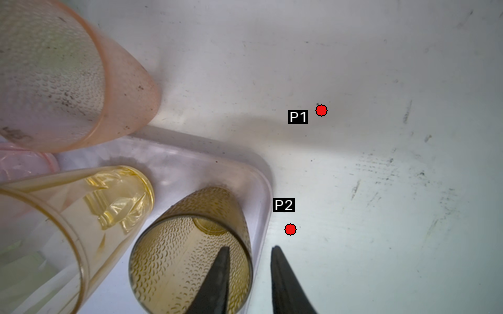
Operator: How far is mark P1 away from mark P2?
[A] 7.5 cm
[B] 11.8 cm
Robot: [B]
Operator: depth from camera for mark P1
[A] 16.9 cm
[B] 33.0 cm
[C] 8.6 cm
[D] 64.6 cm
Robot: [A]
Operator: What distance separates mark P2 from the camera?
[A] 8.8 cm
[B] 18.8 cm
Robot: [B]
